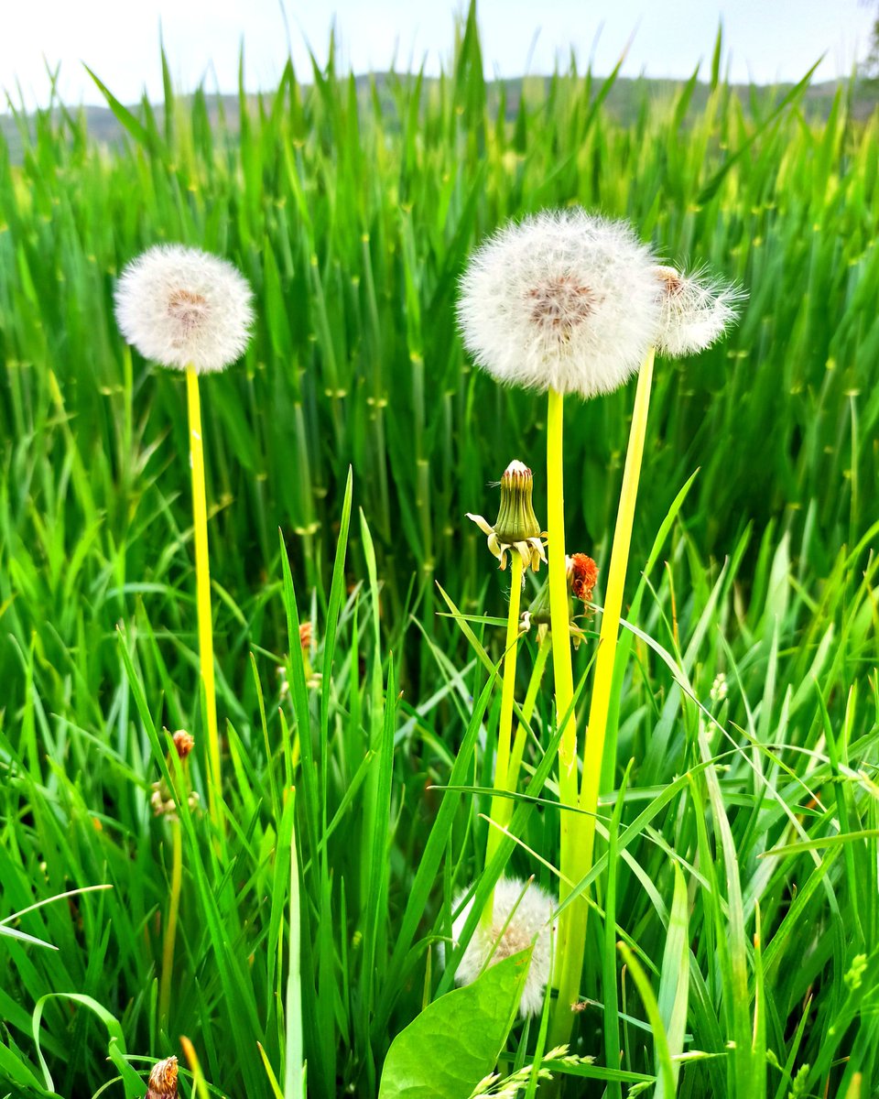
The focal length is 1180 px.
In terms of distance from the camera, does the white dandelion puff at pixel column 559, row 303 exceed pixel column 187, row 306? No.
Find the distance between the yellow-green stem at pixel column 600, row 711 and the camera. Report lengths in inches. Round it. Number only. 12
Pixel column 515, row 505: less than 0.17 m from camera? No.
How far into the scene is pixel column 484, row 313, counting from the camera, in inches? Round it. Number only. 12
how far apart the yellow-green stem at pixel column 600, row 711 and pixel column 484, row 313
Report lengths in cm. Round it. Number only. 11
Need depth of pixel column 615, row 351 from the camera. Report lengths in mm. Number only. 290
